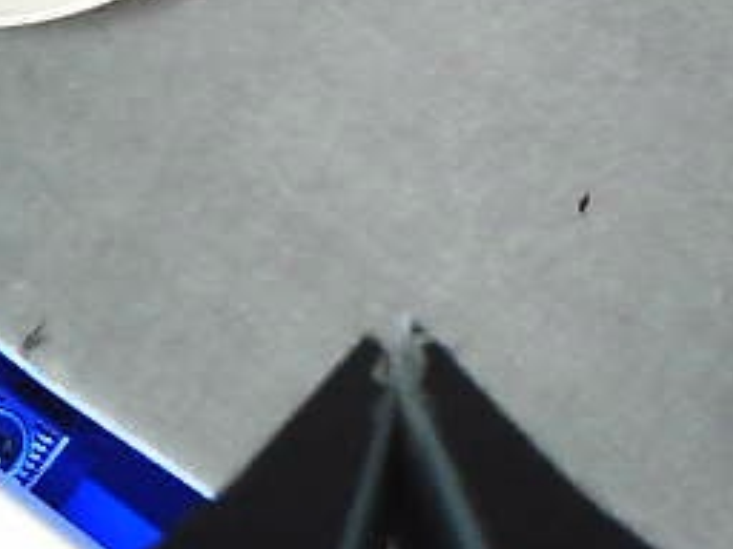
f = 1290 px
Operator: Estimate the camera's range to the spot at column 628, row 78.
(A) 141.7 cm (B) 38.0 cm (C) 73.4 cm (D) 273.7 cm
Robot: (B)
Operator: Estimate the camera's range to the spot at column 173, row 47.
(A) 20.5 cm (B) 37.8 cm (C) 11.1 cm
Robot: (B)
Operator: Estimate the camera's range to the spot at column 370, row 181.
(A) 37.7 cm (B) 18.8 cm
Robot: (A)
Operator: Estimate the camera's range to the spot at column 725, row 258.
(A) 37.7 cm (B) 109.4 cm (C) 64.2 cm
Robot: (A)
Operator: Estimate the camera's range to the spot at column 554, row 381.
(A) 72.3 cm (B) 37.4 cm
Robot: (B)
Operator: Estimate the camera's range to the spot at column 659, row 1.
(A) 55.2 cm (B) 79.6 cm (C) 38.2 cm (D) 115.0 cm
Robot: (C)
